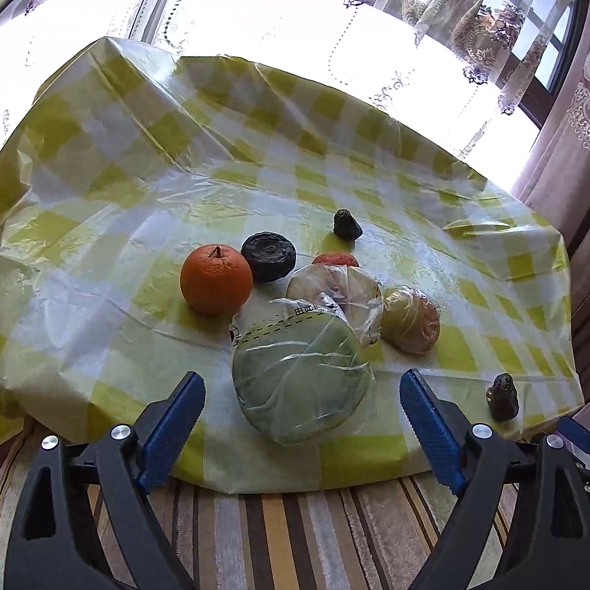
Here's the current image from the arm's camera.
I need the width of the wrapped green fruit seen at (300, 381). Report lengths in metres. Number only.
0.060
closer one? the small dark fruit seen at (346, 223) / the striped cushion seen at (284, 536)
striped cushion
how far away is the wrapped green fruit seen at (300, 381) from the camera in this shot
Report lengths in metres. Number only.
0.117
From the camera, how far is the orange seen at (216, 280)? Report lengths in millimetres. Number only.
149
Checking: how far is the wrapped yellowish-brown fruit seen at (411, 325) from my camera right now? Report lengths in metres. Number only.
0.196
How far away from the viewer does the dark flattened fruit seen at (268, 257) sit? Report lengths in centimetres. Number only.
19.5
